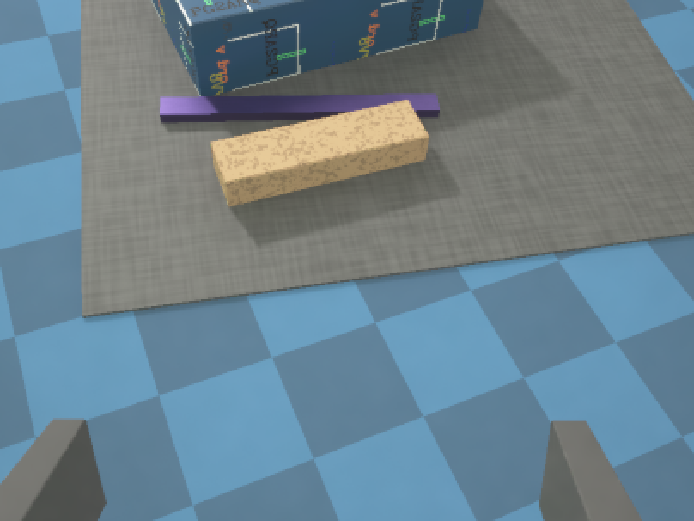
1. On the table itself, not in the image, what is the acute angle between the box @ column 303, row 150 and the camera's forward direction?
65 degrees
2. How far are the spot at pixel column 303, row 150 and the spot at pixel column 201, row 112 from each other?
0.068m
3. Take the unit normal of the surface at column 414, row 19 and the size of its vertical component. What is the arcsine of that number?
0 degrees
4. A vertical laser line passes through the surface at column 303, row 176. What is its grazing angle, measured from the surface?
0 degrees
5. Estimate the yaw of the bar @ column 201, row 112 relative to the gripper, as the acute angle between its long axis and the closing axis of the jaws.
7 degrees
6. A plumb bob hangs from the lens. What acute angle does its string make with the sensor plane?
53 degrees
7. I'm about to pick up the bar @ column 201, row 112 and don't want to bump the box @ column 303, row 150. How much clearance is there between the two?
0.005m
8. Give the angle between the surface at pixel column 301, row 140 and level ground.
0 degrees
